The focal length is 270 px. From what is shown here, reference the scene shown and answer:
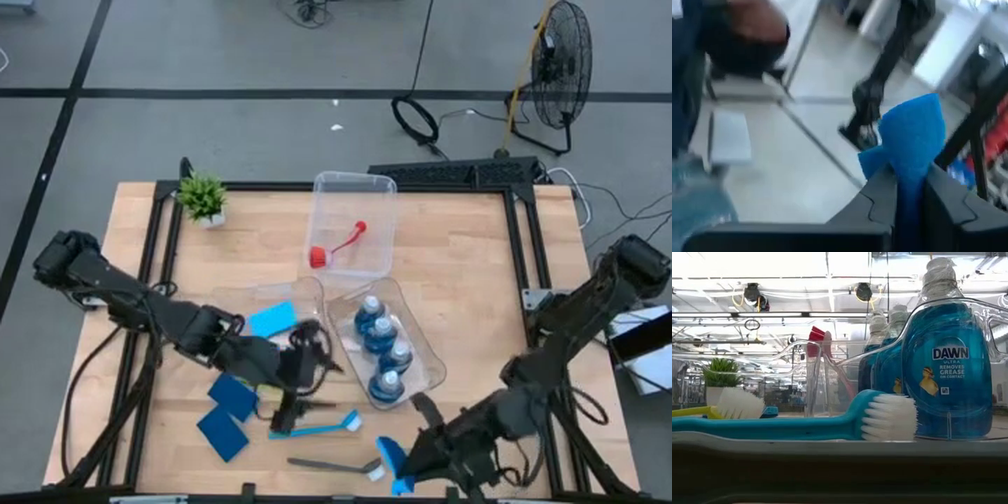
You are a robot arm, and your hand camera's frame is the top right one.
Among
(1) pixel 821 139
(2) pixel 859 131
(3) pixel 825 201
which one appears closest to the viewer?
(2) pixel 859 131

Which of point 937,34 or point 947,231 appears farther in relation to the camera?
point 937,34

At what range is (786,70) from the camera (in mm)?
2627

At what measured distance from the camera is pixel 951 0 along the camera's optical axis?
4.314 m

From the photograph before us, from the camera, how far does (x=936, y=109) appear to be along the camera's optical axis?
8.9 cm

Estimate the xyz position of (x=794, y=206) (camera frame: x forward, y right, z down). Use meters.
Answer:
(1.581, -0.254, 0.468)

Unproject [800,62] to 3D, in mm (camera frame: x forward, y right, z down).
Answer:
(3555, -500, -836)

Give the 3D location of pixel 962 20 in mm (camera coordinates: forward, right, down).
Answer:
(4301, 2137, -1852)

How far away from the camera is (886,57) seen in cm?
62.6

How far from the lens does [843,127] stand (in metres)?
0.736

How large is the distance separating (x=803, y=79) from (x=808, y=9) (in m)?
1.050

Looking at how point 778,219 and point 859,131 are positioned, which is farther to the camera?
point 778,219

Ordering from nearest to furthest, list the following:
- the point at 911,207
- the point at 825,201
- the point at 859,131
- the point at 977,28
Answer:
the point at 911,207, the point at 859,131, the point at 825,201, the point at 977,28

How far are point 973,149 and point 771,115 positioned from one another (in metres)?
1.918

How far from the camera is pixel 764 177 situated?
5.450 ft

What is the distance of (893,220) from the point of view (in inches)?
2.36

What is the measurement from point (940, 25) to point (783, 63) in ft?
10.875

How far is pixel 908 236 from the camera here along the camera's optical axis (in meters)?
0.083

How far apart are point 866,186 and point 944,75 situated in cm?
499.5

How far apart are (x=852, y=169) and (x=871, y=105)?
1507mm

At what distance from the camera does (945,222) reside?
62mm

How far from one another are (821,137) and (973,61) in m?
3.444

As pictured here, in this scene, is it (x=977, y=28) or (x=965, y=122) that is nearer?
(x=965, y=122)
